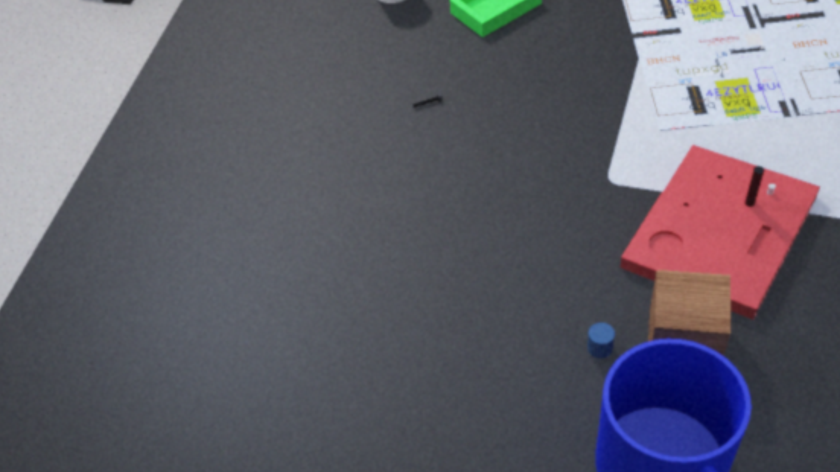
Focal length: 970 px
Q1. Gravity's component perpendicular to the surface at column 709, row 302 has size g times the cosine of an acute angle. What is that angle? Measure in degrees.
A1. 0°

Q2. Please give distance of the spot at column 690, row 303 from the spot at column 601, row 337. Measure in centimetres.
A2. 7 cm

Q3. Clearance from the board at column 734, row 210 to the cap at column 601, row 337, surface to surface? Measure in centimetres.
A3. 7 cm

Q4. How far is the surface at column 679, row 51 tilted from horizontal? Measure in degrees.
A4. 0°

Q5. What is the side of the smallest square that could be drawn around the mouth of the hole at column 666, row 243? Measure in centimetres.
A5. 3 cm

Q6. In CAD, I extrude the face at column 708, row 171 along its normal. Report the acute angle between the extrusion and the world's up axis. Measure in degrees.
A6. 0°

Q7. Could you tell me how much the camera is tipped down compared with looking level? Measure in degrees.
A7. 49°

